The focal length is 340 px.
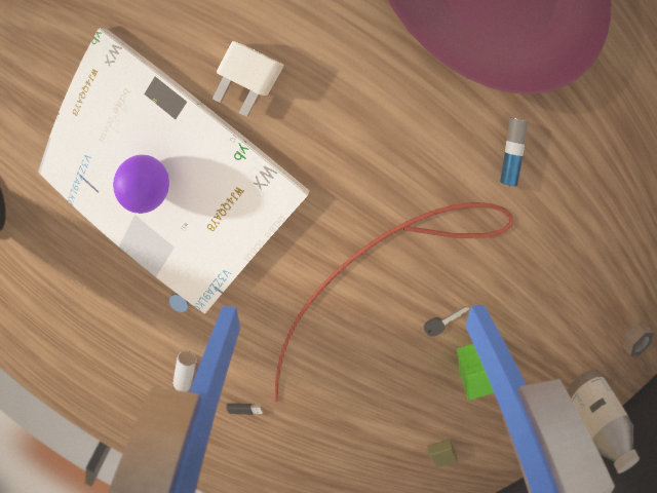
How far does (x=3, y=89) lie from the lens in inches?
8.14

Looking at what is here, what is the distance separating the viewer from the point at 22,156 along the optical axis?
0.785ft

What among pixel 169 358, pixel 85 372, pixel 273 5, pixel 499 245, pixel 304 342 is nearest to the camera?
pixel 273 5

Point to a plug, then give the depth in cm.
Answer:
(246, 74), 19.5 cm

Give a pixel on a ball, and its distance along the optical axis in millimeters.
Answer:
(141,184), 200 millimeters

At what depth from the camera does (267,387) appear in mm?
349

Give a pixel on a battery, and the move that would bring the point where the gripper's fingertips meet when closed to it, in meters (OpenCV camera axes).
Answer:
(513, 152), offset (0.123, -0.095, 0.086)

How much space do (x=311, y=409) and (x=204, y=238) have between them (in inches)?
9.21

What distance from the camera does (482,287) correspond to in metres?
0.28

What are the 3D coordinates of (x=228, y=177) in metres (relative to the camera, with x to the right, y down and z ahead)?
(-0.073, -0.050, 0.236)

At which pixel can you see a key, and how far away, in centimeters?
(439, 324), 29.5 centimeters

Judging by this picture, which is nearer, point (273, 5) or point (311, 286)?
point (273, 5)

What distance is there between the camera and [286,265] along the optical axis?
10.97 inches

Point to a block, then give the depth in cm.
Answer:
(472,373), 27.7 cm

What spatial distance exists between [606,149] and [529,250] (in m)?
0.12

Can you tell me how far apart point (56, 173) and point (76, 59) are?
4.09 inches

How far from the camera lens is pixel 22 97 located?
21.2 cm

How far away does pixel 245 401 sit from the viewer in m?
0.36

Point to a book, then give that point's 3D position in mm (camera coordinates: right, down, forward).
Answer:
(198, 158), at (-95, -64, 230)

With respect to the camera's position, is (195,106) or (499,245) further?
(499,245)

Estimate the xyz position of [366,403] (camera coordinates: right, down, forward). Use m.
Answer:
(0.043, 0.176, 0.354)

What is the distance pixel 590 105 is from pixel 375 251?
0.22 meters

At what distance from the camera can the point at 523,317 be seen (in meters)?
0.29
